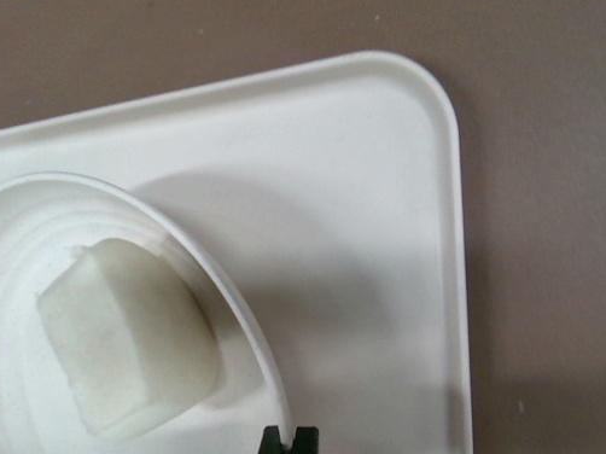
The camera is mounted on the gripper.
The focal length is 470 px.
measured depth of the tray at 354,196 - 18.5 centimeters
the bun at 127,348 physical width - 5.7 centimeters
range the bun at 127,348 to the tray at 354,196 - 10.4 centimeters
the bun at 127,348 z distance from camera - 17.1 centimeters
